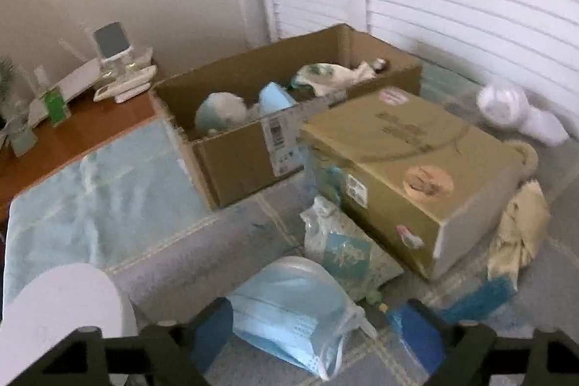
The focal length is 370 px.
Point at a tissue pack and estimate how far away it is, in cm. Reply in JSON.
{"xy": [346, 257], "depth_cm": 22.2}
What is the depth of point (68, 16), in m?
0.61
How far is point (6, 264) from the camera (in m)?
0.27
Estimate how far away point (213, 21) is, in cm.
85.4
